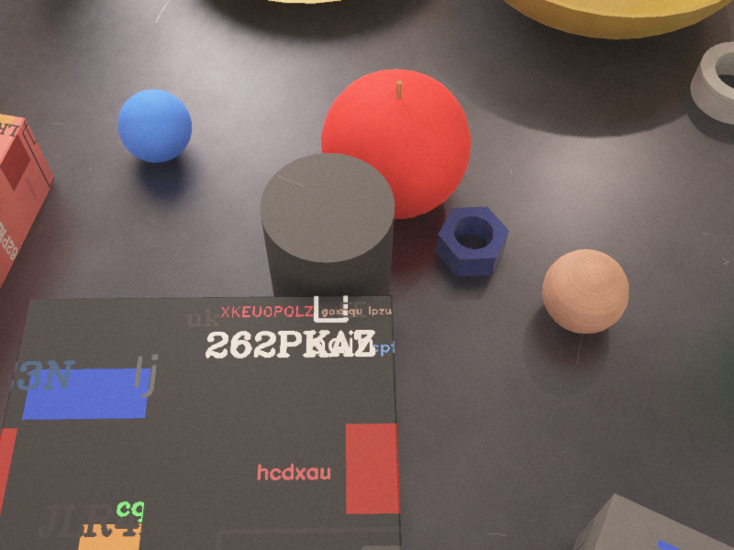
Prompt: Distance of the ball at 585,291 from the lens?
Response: 16.0 in.

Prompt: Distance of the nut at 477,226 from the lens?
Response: 18.2 in.

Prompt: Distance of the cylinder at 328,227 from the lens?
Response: 14.9 in.

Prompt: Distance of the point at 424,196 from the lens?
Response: 17.0 in.

